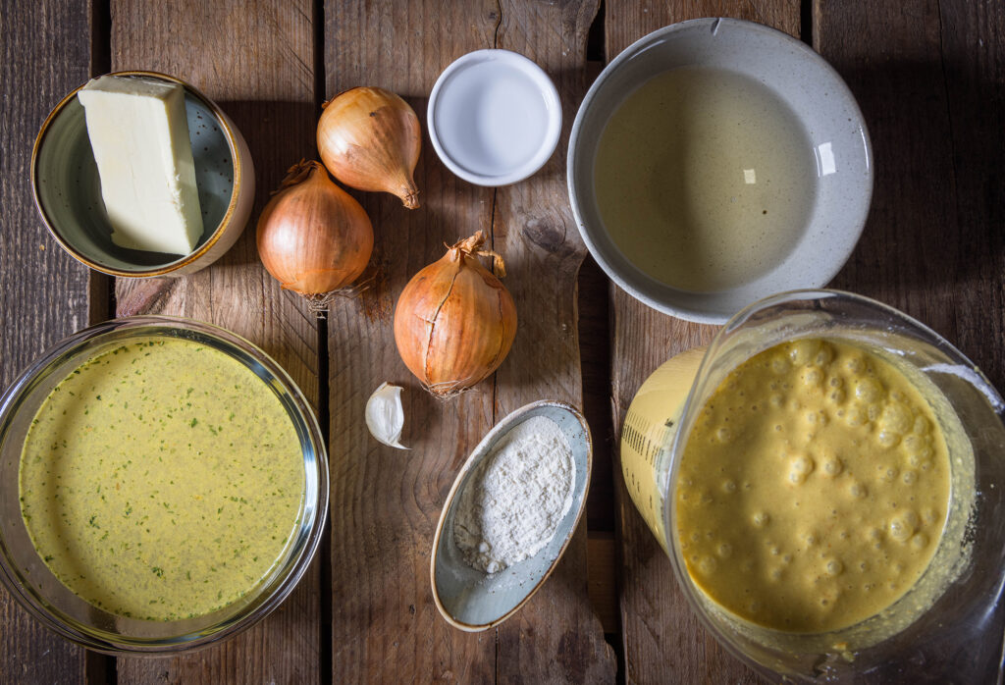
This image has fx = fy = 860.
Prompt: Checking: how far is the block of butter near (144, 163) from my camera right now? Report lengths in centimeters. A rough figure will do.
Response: I'd say 42 cm.

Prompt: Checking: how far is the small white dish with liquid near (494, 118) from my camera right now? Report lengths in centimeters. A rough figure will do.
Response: I'd say 45 cm.

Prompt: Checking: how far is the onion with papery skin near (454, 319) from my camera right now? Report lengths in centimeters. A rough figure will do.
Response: I'd say 42 cm.

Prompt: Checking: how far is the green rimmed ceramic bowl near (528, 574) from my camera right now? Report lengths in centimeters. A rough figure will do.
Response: I'd say 43 cm.

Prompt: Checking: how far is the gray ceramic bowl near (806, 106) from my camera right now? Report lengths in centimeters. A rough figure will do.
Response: I'd say 43 cm.

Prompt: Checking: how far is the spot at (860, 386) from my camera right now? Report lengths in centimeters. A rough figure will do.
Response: I'd say 38 cm.

